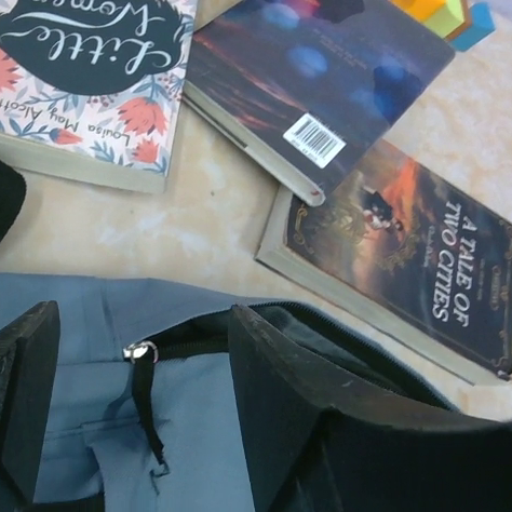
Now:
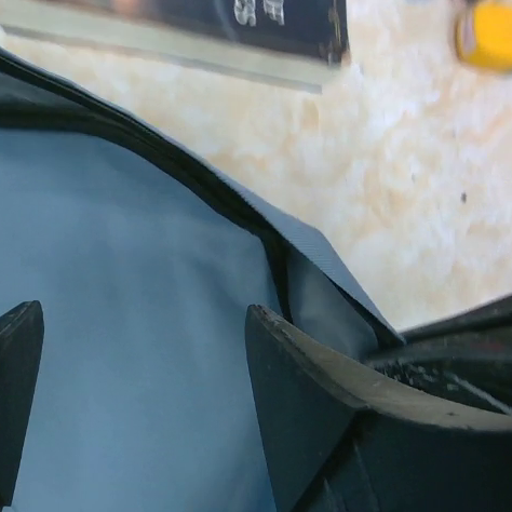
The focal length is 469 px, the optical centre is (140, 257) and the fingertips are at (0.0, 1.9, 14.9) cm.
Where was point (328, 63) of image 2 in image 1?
[497, 376]
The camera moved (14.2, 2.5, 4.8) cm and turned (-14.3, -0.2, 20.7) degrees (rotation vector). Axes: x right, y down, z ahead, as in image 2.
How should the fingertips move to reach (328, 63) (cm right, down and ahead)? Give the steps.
In image 1: (497, 376)
Lens distortion: small
Without the rotation = (497, 376) rotated by (14.3, 0.2, -20.7) degrees = (499, 126)
Shift in x = 499 - 328 = 171 px
Pixels from centre = 499 - 140 = 359 px
Depth = (focal length * move right - pixels from centre * move ahead) / shift = (469 * 14.2 - 359 * 4.8) / 171 = (6659.8 - 1723.2) / 171 = 4936.6 / 171 = 28.9 cm
Right of the camera ≈ 11.7 cm
Down from the camera ≈ -12.1 cm
Offset = (right, down, depth) - fingertips = (11.7, -12.1, 28.9) - (0.0, 1.9, 14.9) = (11.7, -14.0, 14.0) cm
Between the fingers? no
